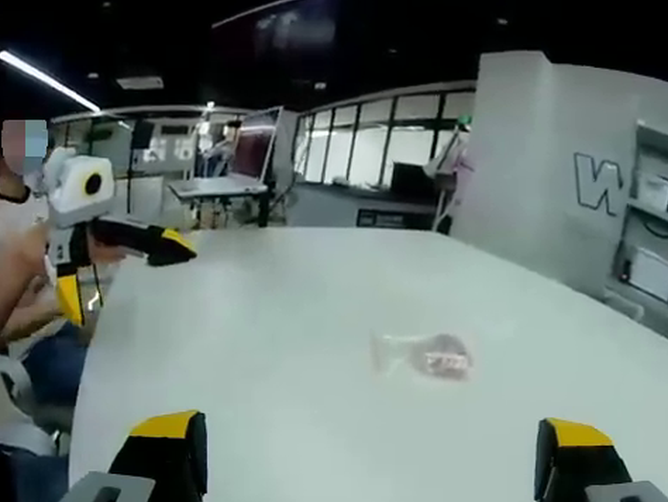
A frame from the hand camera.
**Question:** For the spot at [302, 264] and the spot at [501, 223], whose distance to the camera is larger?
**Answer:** the spot at [501, 223]

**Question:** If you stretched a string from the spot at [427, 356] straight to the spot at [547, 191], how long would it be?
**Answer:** 255.4 cm

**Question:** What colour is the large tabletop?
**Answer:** White or very pale grey

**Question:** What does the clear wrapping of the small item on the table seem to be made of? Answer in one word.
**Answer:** Plastic

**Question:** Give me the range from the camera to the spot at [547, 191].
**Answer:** 207.6 cm

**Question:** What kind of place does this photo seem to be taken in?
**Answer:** It seems to be an indoor office or lab with a dark ceiling.

